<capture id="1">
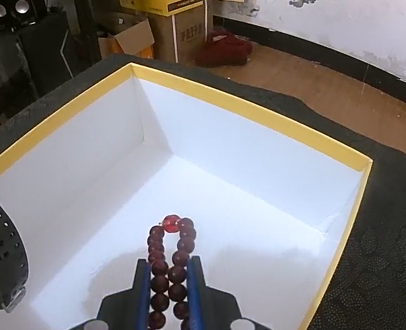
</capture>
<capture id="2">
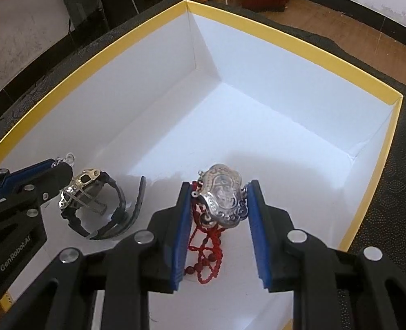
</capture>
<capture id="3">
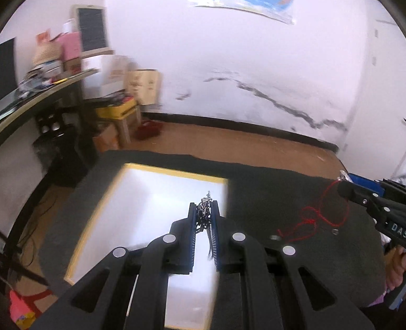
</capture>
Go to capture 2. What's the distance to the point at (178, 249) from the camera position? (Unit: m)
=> 0.084 m
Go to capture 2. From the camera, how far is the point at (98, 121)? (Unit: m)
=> 0.249 m
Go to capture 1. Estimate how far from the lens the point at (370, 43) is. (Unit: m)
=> 1.245 m
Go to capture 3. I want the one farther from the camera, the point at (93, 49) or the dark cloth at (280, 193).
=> the point at (93, 49)
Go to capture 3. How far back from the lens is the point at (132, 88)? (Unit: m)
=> 1.342 m
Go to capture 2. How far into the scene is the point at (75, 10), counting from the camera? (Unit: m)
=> 0.868 m
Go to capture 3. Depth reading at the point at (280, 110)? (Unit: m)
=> 1.487 m
